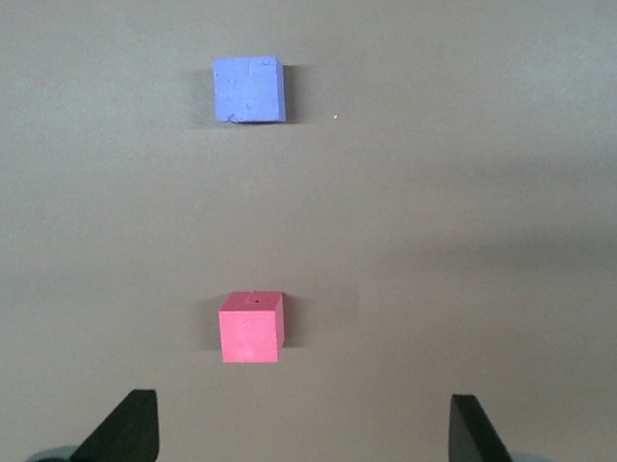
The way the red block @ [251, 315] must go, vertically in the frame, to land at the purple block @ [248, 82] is up.
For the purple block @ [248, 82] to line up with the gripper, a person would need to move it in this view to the right.
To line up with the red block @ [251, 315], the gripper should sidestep left.
